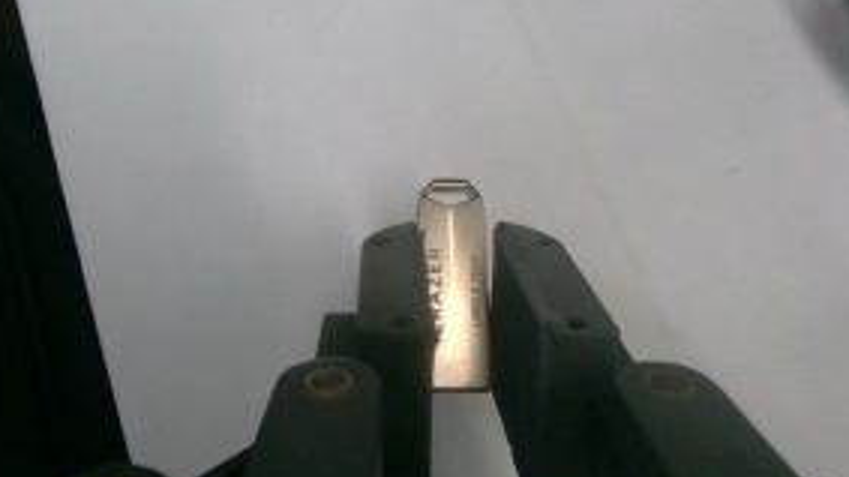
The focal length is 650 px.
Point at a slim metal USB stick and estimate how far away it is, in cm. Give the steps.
Pixel: (454, 283)
Edges: (453, 181), (453, 388)
Size in the image = 388 - 181 = 207 px
Actual size ≈ 3.0 cm
Distance = focal length * actual size / size in the image = 650 * 3.0 / 207 = 9.4 cm
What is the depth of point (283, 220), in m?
0.139
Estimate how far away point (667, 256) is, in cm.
13.4
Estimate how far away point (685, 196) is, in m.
0.137
